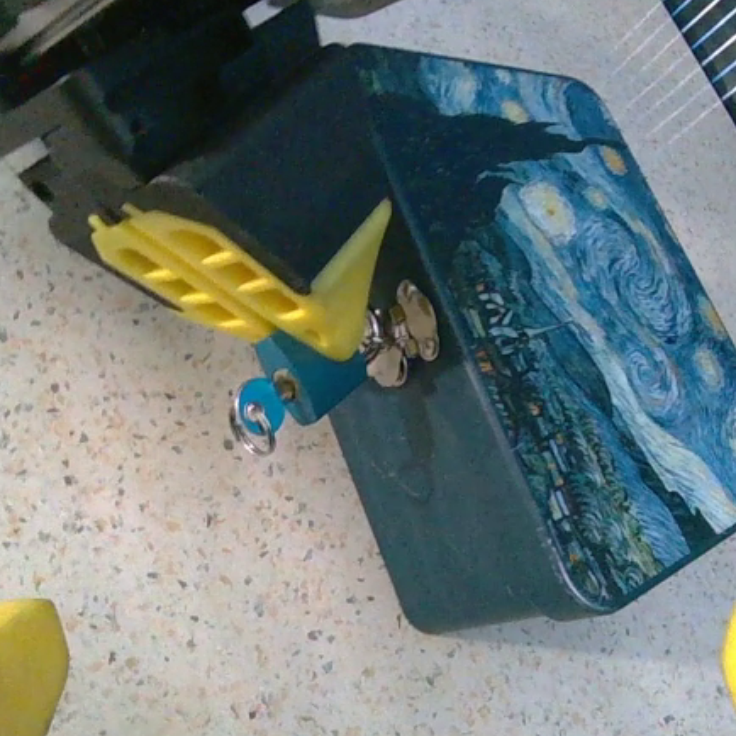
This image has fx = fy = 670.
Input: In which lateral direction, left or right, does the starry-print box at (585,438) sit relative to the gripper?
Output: right
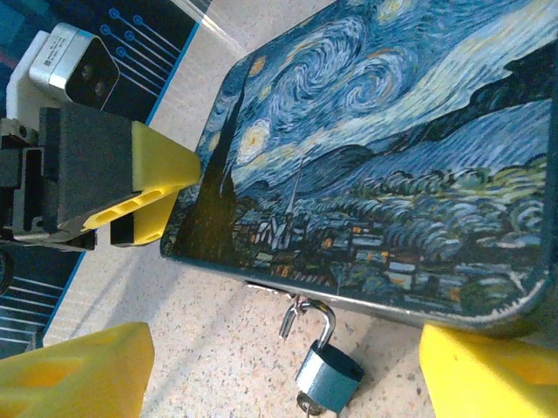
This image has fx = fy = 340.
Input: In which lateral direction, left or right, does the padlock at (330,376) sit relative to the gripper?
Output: right
